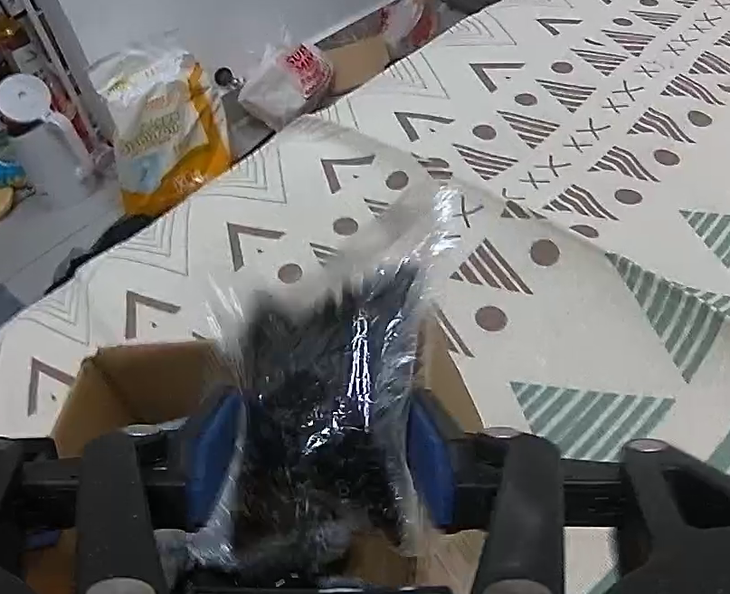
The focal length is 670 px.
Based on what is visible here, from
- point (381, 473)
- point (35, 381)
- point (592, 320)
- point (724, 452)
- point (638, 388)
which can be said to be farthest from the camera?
point (35, 381)

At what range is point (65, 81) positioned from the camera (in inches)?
55.48

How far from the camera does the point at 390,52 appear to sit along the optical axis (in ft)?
4.755

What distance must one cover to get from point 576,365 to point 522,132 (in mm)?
201

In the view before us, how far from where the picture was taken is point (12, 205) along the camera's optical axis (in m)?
1.429

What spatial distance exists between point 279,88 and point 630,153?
1.038m

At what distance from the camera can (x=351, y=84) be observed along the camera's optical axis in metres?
1.424

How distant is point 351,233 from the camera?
16.31 inches

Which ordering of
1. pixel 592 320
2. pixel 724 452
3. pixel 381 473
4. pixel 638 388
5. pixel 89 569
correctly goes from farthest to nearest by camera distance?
pixel 592 320 → pixel 638 388 → pixel 724 452 → pixel 381 473 → pixel 89 569

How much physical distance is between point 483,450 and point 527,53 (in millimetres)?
470

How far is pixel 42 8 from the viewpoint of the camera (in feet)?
4.101

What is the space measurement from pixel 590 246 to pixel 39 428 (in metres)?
0.330

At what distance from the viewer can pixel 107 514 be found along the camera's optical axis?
0.071 meters

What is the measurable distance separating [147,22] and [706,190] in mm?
1178

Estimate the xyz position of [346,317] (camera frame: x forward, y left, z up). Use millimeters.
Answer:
(130, 4, -4)

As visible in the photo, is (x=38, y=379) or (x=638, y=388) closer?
(x=638, y=388)

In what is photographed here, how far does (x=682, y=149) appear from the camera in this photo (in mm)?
390

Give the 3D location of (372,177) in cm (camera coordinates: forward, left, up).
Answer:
(44.4, -0.5, 7.9)

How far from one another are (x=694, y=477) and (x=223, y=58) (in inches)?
56.44

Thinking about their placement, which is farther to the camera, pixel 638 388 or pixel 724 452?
pixel 638 388

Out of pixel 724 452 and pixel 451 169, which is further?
pixel 451 169

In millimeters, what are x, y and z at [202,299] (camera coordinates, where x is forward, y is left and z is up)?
(412, 101, -2)

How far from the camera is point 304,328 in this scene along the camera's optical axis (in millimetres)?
132
